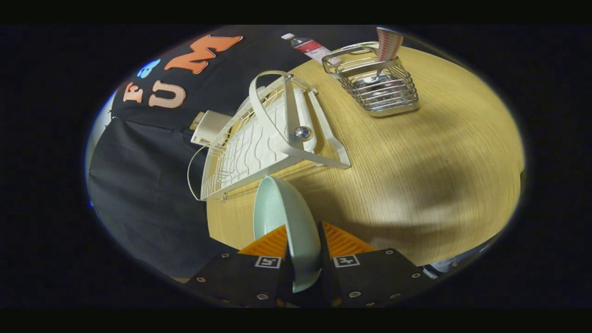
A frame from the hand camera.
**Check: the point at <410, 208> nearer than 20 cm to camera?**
yes

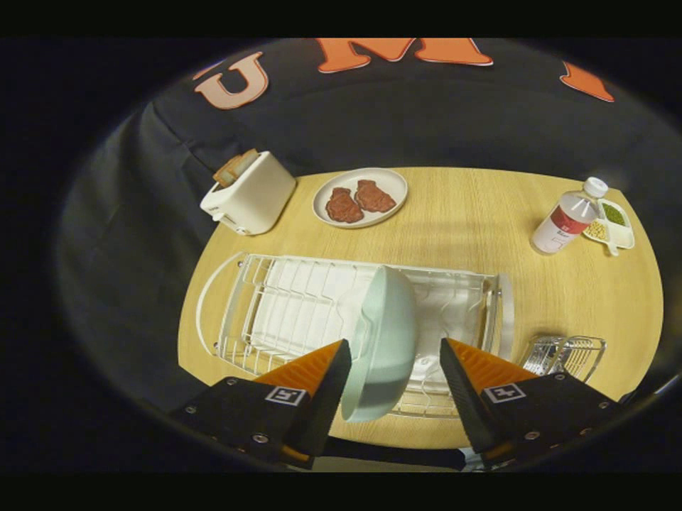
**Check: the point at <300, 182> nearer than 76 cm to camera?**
yes

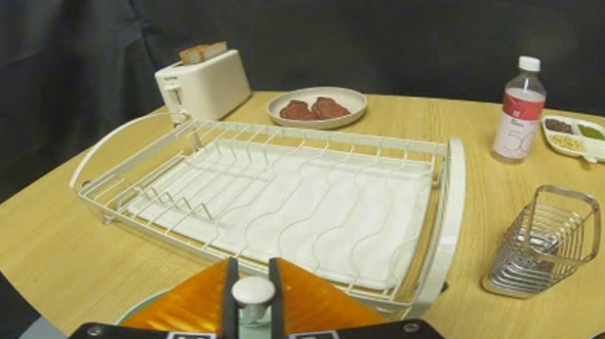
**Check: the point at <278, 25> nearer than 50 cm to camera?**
no

